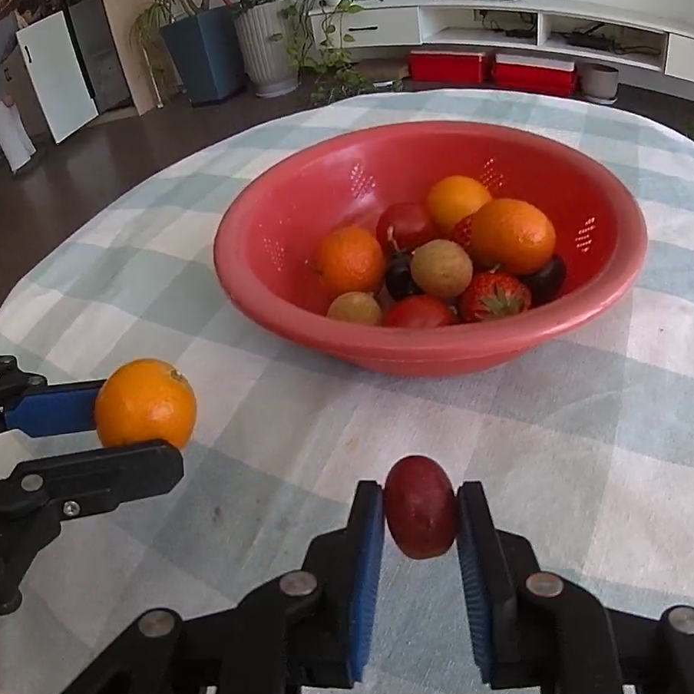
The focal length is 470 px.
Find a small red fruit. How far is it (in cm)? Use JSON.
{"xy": [420, 517], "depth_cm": 11.4}
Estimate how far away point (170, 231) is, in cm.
31.0
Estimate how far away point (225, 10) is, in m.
1.678
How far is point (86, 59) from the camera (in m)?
2.045
